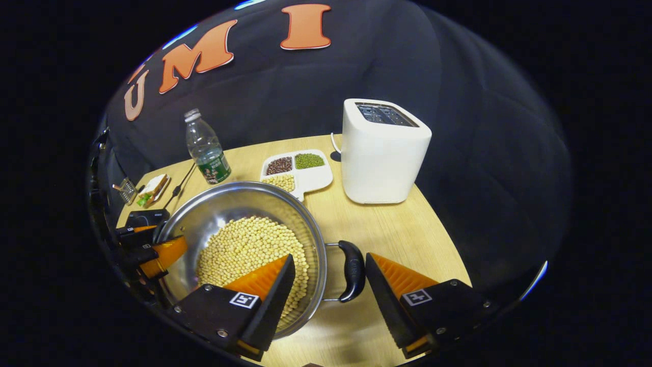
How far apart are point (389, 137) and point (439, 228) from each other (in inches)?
6.72

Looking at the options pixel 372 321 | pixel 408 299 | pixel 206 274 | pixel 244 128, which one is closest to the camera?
pixel 408 299

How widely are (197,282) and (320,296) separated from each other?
0.658ft

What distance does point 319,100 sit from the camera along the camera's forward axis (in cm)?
50.3

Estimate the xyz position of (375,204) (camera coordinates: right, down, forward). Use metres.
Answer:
(0.085, 0.009, 0.257)

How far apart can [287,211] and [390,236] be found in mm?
143

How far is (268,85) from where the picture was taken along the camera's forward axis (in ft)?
1.398

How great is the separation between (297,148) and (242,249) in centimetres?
35.9

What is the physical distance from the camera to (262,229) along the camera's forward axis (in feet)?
0.754

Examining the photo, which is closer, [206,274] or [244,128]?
[206,274]

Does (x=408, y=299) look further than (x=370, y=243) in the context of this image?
No

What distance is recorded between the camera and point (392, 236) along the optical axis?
0.208 meters

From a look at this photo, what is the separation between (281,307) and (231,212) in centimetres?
19.9

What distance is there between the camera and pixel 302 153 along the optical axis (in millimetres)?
422

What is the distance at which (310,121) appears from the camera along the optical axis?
0.565 metres

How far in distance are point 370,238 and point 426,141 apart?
163mm

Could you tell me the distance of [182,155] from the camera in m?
0.527

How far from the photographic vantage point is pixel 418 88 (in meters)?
0.457

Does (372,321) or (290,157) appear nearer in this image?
(372,321)

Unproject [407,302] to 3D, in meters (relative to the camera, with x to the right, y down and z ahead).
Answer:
(0.042, 0.058, 0.060)

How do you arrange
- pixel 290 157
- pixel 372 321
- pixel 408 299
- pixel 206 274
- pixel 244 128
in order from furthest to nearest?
pixel 244 128
pixel 290 157
pixel 206 274
pixel 372 321
pixel 408 299

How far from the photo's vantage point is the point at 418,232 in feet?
0.685

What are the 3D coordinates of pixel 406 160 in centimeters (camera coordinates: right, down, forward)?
(11.1, -5.7, 19.7)
